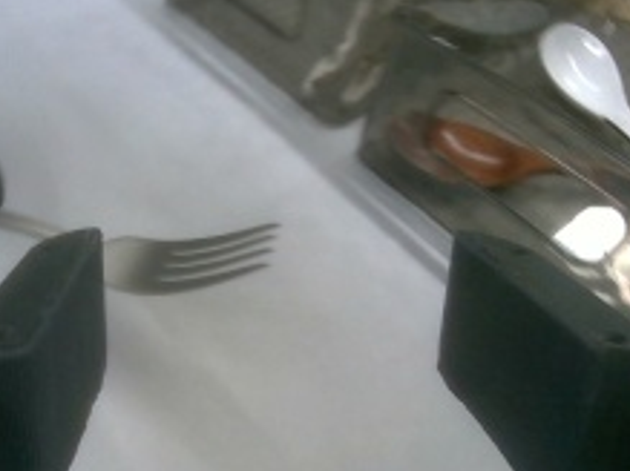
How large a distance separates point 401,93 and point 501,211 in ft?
0.207

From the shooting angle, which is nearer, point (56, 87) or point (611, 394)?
point (611, 394)

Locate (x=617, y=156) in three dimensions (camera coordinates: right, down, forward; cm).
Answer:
(9.6, -2.6, 21.8)

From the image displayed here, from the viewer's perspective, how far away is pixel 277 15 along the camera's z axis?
1.243 ft

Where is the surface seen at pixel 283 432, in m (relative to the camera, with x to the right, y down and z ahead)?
(-0.011, 0.066, 0.212)

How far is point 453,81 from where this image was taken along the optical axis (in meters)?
0.249

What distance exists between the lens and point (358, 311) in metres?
0.251

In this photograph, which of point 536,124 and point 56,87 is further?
point 56,87

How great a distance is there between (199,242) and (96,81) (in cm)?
11.9

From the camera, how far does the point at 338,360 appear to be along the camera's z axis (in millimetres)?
235

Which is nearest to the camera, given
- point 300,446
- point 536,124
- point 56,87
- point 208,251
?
point 300,446

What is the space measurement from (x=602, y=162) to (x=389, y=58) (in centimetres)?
9.2

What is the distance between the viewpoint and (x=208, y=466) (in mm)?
198

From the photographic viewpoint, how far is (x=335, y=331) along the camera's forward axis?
24.3 cm

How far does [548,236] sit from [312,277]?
0.090 m

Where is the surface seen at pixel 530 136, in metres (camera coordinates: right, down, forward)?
(0.075, -0.035, 0.235)

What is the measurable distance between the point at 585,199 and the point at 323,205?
5.00 inches

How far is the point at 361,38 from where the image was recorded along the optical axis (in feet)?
0.928

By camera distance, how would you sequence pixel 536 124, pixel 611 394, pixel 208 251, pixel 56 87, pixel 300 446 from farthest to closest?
1. pixel 56 87
2. pixel 208 251
3. pixel 536 124
4. pixel 300 446
5. pixel 611 394

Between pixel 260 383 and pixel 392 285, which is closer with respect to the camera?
pixel 260 383

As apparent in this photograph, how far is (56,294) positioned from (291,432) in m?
0.152

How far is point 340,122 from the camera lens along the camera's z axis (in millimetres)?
320

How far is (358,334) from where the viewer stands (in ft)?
0.801
